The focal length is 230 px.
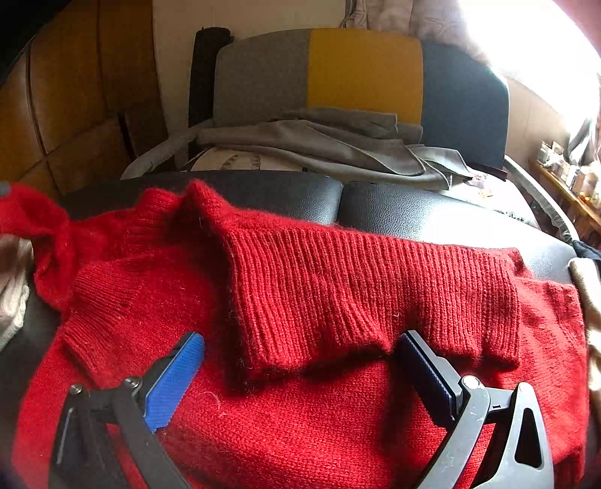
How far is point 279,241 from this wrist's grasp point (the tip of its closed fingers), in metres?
0.051

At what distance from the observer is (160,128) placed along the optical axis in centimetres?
95.8

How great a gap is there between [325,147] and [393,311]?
1.690 ft

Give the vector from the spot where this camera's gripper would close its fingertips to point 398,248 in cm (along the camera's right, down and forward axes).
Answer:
(5.9, -4.5, 0.1)

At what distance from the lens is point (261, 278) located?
4.82 inches

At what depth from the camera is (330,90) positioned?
60.1 cm

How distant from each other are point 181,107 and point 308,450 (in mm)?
1376

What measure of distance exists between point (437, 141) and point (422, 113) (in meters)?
0.106

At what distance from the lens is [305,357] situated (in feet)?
0.328

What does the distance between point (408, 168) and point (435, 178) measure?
0.249 ft

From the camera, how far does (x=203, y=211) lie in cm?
15.8

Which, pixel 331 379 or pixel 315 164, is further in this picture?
pixel 315 164

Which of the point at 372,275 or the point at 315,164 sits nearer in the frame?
the point at 372,275

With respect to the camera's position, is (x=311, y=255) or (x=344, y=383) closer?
(x=344, y=383)

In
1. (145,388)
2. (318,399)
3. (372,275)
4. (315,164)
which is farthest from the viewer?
(315,164)

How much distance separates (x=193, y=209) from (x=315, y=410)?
0.161 m

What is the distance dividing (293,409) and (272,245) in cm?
8.9

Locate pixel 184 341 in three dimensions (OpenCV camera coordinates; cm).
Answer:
(-5.1, 3.5, 9.1)

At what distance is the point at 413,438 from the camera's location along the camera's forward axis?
0.072m

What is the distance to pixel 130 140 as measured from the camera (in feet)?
2.567

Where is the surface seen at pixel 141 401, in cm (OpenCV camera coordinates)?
(-5.2, 4.6, 5.3)

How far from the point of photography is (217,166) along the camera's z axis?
1.828ft

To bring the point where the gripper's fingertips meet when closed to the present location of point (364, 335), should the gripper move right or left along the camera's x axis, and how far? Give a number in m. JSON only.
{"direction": "right", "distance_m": 0.029}

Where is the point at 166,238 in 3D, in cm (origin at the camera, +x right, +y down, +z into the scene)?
(-11.0, -2.1, 17.0)

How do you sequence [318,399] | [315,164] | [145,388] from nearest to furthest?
[145,388] → [318,399] → [315,164]

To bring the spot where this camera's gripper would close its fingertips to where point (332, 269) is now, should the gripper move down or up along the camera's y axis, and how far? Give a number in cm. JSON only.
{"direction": "up", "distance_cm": 3.3}

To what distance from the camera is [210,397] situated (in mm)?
86
